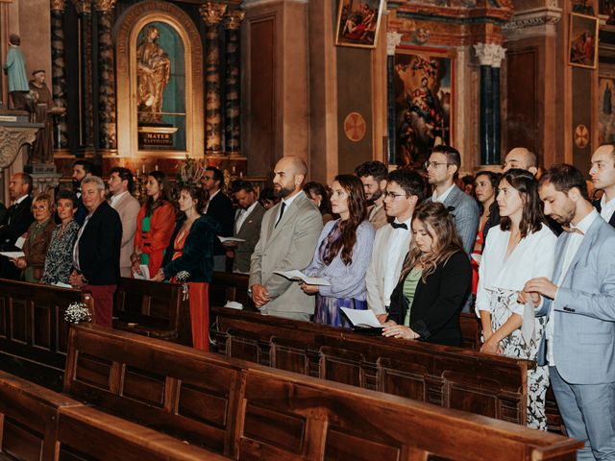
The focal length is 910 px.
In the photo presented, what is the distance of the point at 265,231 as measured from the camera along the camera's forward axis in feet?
22.0

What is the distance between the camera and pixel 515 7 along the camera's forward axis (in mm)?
19547

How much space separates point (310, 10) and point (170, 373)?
1189 cm

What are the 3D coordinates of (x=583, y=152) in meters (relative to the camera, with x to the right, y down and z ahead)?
(6.10, -1.73, 20.05)

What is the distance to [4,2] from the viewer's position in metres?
11.8

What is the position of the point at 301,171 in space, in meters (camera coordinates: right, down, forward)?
(-0.04, -0.42, 6.47)

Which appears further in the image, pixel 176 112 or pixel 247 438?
pixel 176 112

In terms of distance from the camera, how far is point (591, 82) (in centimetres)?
2020

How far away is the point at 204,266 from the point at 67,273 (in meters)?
1.15

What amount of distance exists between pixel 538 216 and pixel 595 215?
55 cm

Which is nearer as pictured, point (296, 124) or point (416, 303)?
point (416, 303)

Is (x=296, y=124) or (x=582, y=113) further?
(x=582, y=113)

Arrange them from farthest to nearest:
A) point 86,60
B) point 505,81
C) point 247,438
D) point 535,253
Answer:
point 505,81, point 86,60, point 535,253, point 247,438

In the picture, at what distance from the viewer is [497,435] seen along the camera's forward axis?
270cm

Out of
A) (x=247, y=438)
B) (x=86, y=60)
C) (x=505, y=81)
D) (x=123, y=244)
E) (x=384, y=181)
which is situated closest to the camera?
(x=247, y=438)

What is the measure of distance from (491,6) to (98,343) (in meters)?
15.9

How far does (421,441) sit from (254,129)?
42.3ft

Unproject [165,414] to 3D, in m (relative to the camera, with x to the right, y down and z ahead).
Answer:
(-0.64, 0.83, 4.12)

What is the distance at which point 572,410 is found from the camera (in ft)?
14.8

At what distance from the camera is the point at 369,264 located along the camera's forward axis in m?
5.94

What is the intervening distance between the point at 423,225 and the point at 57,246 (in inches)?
146

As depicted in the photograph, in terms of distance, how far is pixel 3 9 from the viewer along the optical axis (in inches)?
464

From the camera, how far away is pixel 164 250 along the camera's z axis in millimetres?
8766
